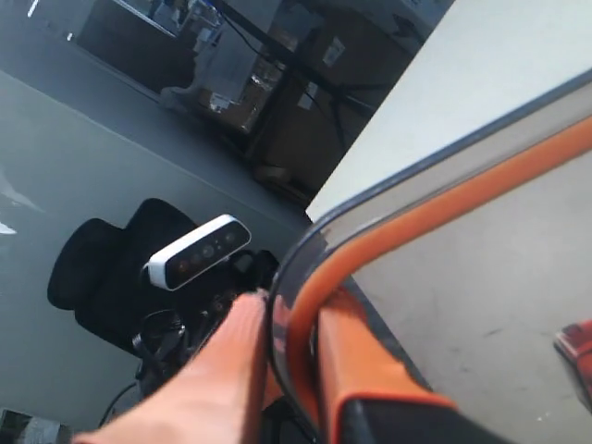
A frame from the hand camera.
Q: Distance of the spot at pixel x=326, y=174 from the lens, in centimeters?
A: About 187.5 cm from the camera.
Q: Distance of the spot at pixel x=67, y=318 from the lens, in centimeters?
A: About 155.0 cm from the camera.
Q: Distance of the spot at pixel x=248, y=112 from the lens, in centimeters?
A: About 195.7 cm from the camera.
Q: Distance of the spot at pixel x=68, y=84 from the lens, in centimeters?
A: About 164.6 cm from the camera.
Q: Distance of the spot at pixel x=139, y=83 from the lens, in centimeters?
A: About 244.5 cm from the camera.
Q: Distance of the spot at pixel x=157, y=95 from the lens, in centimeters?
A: About 244.4 cm from the camera.
